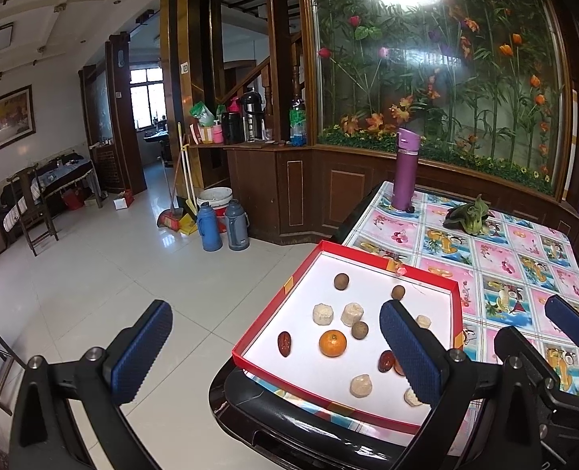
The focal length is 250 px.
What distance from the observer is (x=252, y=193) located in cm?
168.8

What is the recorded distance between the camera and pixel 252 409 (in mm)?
206

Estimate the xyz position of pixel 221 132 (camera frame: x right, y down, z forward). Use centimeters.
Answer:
(-47.6, -72.9, 158.6)

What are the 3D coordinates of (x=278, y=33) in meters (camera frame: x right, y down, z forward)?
(-0.050, -1.304, 1.200)

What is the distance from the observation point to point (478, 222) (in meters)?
0.472

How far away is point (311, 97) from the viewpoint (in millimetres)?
1338

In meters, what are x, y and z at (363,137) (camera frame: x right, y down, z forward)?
(0.452, -0.584, 1.349)

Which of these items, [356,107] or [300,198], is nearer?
[356,107]

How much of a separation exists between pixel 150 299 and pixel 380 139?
167.9 centimetres

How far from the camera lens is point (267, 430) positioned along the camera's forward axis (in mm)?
190

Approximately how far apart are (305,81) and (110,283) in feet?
6.186

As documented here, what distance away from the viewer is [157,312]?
8.7 centimetres

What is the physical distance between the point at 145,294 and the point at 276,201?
3.448 ft

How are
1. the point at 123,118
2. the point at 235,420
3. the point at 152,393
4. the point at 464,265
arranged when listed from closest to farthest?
the point at 235,420 < the point at 464,265 < the point at 152,393 < the point at 123,118

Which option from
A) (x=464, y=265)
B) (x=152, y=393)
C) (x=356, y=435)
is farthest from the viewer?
(x=152, y=393)

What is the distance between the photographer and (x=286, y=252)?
1715mm

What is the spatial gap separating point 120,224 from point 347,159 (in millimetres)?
2288

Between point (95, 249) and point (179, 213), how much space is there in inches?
35.48

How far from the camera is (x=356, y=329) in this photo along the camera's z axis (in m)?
0.274

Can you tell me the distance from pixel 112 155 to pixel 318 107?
310.1cm

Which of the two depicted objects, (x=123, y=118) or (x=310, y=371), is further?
(x=123, y=118)

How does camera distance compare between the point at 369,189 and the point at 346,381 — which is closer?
the point at 346,381

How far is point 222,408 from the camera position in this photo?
0.218 m
